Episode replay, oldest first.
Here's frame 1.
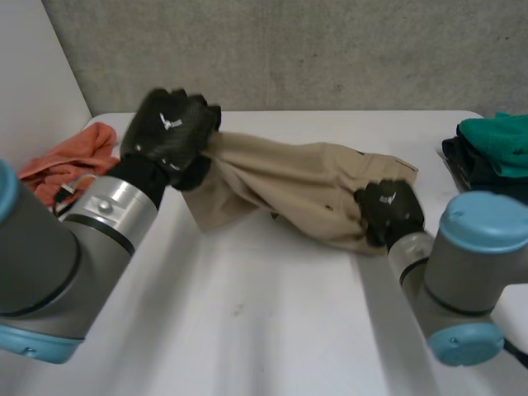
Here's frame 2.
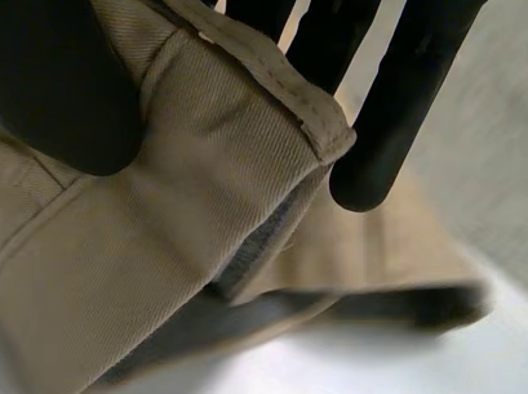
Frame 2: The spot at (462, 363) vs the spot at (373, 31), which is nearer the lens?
The spot at (462, 363)

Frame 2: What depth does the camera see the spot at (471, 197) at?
63.6 centimetres

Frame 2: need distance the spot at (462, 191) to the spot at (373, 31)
21.9 centimetres

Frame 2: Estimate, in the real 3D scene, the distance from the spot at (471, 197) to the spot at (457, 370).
35.8 centimetres

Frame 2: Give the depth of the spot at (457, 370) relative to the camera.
31.9 centimetres

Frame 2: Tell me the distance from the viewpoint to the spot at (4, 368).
13.2 centimetres

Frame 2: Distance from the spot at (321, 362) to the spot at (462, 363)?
14.1 centimetres

